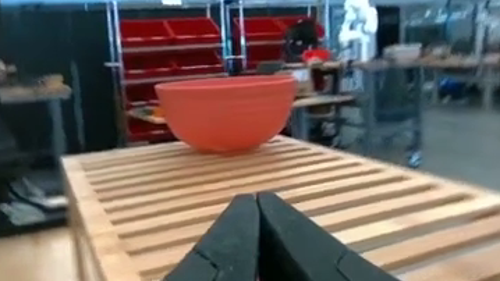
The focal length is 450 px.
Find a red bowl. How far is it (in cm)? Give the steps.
Pixel: (227, 111)
Edge pixels: (166, 118), (290, 110)
Apparent span = sqrt((290 - 166)^2 + (118 - 110)^2) = 124 px
Real span: about 12.3 cm
Depth = focal length * real span / apparent span = 450 * 12.3 / 124 = 44.6 cm
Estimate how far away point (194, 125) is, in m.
0.43
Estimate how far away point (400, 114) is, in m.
3.21
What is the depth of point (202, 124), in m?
0.43
